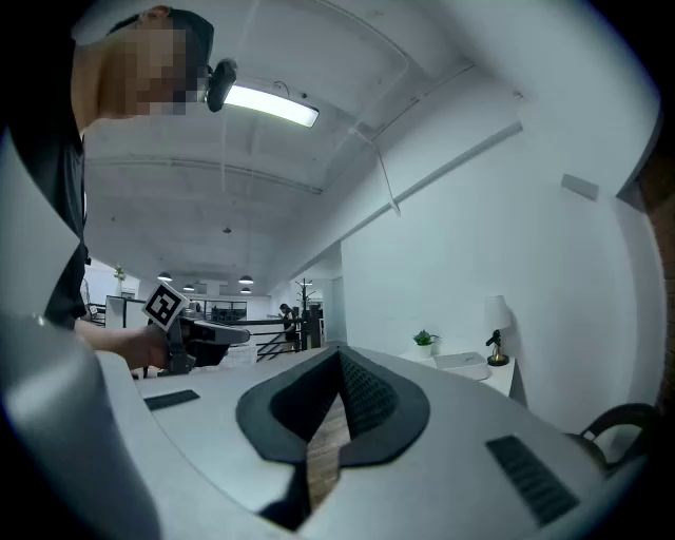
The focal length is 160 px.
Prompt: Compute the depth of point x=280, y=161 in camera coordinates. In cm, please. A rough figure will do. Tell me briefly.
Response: Point x=280, y=161 has a depth from the camera of 225 centimeters.

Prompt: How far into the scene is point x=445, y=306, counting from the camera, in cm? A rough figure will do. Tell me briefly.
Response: Point x=445, y=306 has a depth from the camera of 102 centimeters.

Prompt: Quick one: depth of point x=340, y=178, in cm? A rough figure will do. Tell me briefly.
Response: From the lens, point x=340, y=178 is about 241 centimeters away.

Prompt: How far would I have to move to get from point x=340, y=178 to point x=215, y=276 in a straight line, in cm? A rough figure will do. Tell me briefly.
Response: distance from point x=340, y=178 to point x=215, y=276 is roughly 572 centimeters

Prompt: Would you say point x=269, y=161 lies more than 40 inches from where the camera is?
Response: yes

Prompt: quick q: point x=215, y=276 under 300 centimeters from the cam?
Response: no

